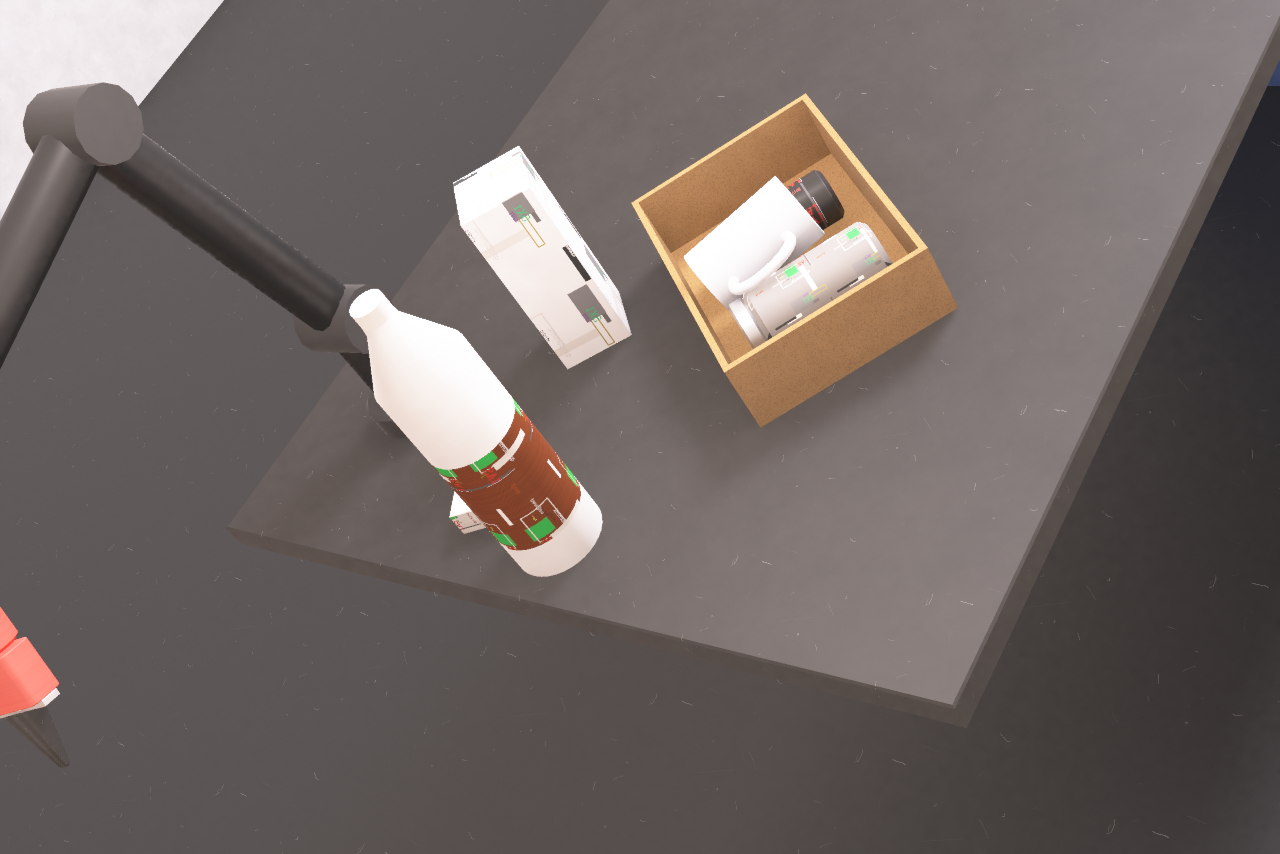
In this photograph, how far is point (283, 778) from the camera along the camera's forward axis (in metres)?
2.690

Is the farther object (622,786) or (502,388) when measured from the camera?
(622,786)

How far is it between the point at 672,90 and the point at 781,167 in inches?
10.94

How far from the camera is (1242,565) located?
2.124 meters

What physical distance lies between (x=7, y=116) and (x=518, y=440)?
11.241 feet

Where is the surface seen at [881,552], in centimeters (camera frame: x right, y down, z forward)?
(19.0, 9.9, 134.9)

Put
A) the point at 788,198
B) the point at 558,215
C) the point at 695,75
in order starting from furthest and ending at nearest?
the point at 695,75
the point at 558,215
the point at 788,198

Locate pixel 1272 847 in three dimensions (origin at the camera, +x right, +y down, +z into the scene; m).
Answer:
(0.691, 0.460, 1.877)

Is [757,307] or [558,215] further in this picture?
[558,215]

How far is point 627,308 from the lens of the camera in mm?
1710

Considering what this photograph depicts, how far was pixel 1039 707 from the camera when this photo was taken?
6.986 feet

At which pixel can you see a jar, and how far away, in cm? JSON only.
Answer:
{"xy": [809, 283], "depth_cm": 149.2}

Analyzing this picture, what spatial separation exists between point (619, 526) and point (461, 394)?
0.218 m

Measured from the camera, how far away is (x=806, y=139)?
1695 mm

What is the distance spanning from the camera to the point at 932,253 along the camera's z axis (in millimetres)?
1549

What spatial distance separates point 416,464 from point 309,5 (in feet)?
10.414

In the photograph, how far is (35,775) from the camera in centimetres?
299.1

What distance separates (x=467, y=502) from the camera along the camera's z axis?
1457 millimetres

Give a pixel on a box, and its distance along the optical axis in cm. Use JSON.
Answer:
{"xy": [541, 257], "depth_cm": 160.1}
